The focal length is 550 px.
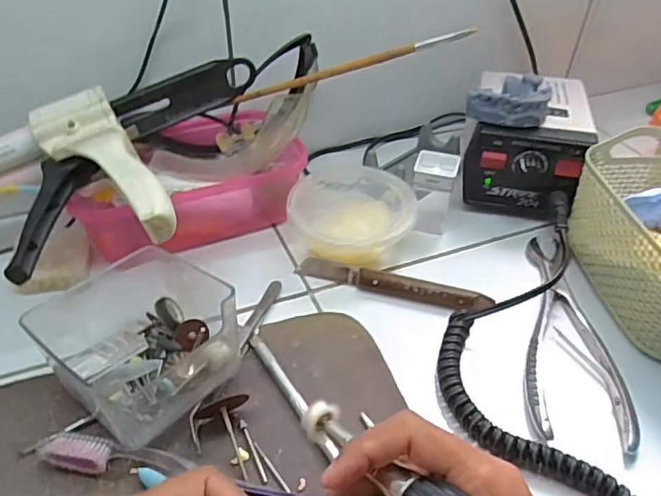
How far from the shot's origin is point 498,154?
46.2cm

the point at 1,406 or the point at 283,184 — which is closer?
the point at 1,406

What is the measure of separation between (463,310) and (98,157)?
0.912ft

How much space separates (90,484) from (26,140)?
0.796ft

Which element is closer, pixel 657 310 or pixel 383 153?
pixel 657 310

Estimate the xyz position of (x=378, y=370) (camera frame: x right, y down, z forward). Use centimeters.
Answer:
(3.2, 8.2, 36.4)

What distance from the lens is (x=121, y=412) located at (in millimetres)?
313

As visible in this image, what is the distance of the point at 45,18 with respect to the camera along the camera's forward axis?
0.462m

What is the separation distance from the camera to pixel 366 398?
34.6 centimetres

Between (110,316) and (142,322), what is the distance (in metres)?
0.021

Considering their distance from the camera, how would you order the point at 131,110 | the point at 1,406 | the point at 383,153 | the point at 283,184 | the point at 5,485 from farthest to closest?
the point at 383,153
the point at 283,184
the point at 131,110
the point at 1,406
the point at 5,485

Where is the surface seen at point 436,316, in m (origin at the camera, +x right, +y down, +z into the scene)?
(0.077, 0.050, 0.399)

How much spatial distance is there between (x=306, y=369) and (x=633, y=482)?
223 mm

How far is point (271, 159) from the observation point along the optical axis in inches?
17.18

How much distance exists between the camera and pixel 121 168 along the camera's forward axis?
1.190 feet

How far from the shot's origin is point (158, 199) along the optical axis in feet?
1.111

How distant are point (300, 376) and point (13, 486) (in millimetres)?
175

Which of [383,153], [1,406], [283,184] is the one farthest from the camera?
[383,153]

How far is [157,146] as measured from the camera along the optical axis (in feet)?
1.619

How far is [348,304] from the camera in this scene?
1.364ft

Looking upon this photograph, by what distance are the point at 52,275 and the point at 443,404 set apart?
30.6 cm

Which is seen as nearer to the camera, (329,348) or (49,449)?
(49,449)

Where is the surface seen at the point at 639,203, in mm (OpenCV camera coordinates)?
(238, -34, 430)
